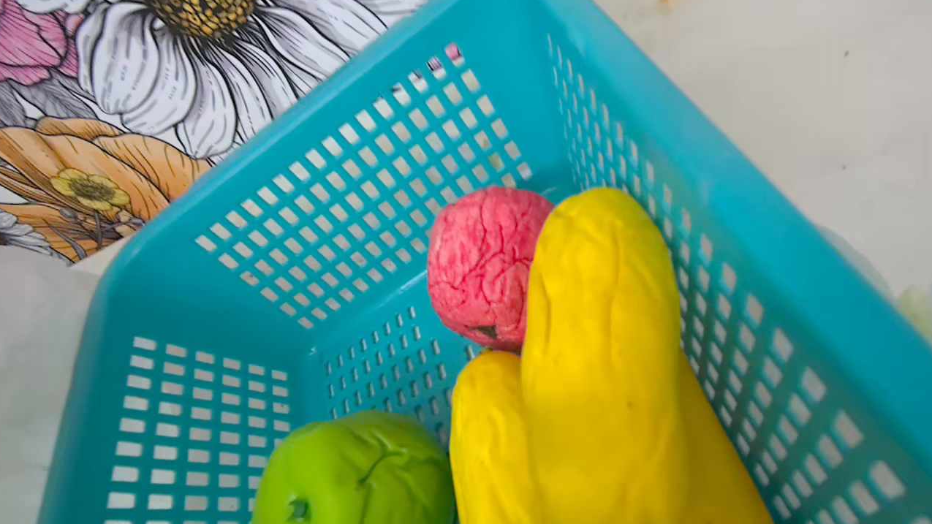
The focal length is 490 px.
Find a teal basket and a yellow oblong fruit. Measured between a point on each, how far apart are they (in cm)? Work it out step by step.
Teal basket: at (264, 323), depth ≈ 29.2 cm
Yellow oblong fruit: at (600, 362), depth ≈ 11.9 cm
Difference across the image ≈ 17.4 cm
Depth difference = 29.2 - 11.9 = 17.3 cm
Total distance = √(difference across the image² + depth difference²) = √(17.4² + 17.3²) = 24.5 cm
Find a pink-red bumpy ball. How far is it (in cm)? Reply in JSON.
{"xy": [488, 225], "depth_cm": 21.0}
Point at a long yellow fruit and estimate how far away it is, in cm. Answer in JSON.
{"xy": [732, 520], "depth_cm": 13.0}
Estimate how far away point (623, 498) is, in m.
0.11
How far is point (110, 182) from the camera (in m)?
0.51
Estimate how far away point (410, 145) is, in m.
0.26
